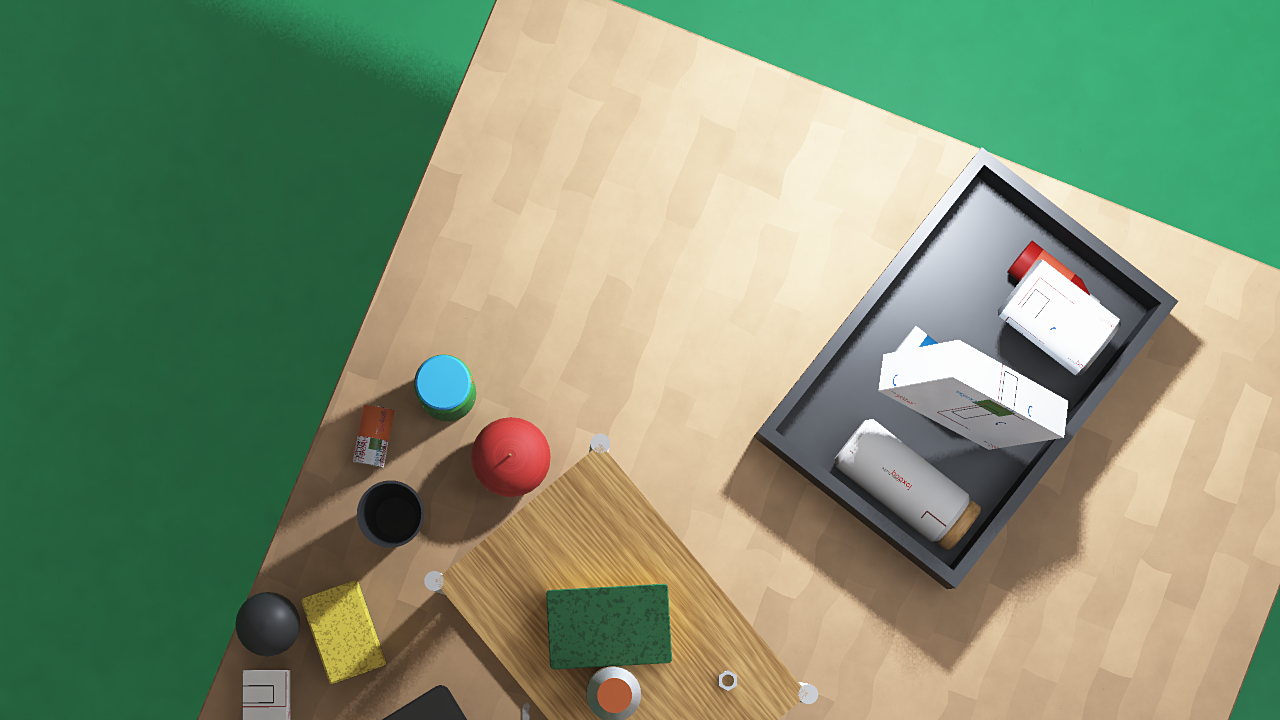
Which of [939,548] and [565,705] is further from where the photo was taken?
[939,548]

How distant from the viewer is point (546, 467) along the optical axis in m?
3.210

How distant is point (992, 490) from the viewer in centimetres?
327.1

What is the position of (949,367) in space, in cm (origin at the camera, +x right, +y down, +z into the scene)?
(30.5, 0.7, 305.3)

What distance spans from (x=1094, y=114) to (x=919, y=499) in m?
1.150

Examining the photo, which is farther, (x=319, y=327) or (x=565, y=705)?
(x=319, y=327)

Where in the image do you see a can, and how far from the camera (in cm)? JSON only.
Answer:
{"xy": [1059, 318], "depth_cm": 318.1}

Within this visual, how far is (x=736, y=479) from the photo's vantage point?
3268mm

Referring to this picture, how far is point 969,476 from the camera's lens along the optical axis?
327.2cm

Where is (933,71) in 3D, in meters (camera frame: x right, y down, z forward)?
(0.398, -0.391, 4.198)

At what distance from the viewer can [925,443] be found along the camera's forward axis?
3274 millimetres

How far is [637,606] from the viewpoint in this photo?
274.9 cm

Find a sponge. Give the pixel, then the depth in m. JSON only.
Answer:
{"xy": [609, 626], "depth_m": 2.747}

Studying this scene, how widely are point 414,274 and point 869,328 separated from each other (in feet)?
1.594

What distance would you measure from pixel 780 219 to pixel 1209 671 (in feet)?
2.159

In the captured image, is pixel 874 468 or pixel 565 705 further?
pixel 874 468

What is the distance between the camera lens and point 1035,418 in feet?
10.257

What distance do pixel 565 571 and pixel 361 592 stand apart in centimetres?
49.9

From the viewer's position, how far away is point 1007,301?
10.478 ft
